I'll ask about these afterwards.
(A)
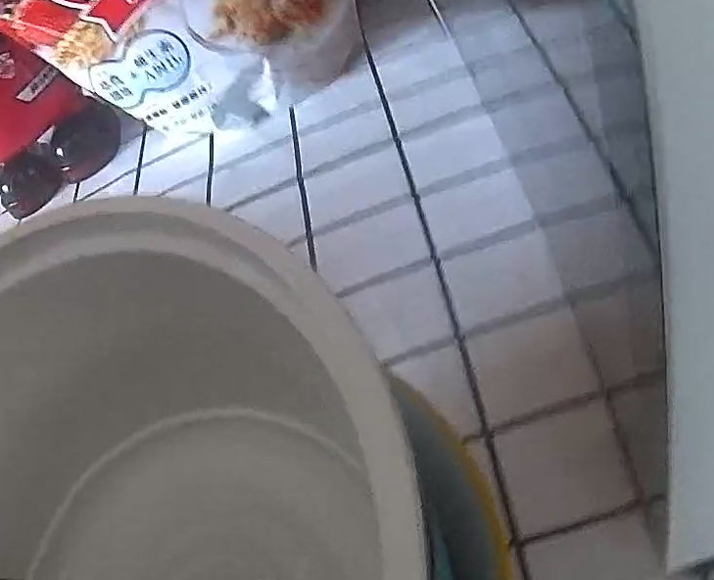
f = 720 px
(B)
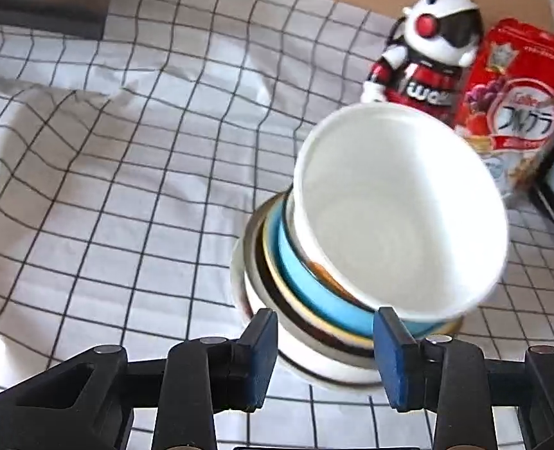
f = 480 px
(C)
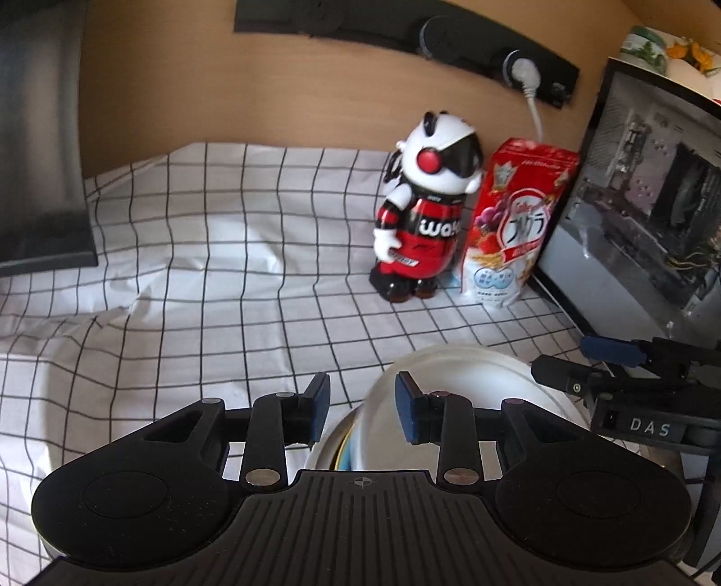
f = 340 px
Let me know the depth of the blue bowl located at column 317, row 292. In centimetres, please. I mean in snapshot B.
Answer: Approx. 28.9 centimeters
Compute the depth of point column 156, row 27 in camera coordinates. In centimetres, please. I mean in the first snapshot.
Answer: Approx. 33.8 centimeters
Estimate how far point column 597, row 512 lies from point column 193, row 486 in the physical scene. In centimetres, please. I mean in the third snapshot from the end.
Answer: Approx. 11.1 centimeters
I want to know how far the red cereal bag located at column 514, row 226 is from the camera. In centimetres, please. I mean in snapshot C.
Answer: Approx. 39.5 centimeters
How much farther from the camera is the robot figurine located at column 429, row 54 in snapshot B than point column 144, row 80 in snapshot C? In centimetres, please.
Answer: 23.6 centimeters
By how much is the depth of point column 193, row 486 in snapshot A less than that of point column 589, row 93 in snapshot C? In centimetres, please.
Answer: 24.5 centimeters
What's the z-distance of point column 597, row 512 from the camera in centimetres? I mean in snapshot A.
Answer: Approx. 18.9 centimeters
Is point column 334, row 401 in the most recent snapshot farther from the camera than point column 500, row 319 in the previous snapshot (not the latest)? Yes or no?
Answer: No
